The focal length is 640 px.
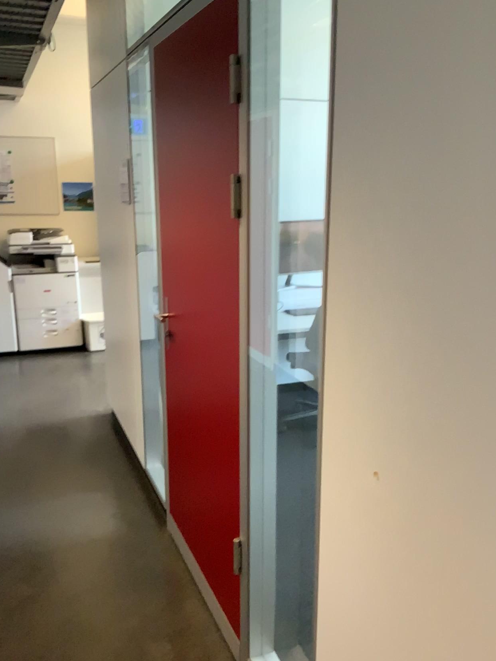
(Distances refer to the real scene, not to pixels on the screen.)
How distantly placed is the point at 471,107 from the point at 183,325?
67.6 inches

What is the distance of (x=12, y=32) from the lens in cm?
329

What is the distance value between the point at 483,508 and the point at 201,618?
1.71 m

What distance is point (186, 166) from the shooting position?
7.53ft

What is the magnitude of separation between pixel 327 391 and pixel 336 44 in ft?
2.32

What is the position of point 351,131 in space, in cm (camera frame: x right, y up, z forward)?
(20, 38, 124)

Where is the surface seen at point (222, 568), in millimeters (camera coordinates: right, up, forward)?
(-93, -863, 2308)

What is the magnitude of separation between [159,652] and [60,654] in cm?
34

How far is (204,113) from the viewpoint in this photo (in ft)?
6.91

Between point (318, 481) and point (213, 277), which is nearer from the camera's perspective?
point (318, 481)

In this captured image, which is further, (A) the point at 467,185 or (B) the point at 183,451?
(B) the point at 183,451

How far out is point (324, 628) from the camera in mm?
1454

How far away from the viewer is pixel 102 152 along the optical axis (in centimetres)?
329

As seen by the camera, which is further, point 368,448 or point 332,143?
point 332,143

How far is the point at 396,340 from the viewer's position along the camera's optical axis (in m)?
1.13

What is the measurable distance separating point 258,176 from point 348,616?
1.12m

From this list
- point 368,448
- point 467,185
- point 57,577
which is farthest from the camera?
point 57,577

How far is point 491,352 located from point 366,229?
0.39m

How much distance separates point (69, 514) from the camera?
309cm

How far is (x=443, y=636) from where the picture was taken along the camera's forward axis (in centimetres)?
107

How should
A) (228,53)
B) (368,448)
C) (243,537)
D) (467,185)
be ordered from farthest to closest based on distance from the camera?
(243,537) → (228,53) → (368,448) → (467,185)

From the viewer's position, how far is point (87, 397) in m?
4.71

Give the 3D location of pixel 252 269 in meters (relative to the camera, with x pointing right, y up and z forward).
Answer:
(0.01, 0.17, 1.82)
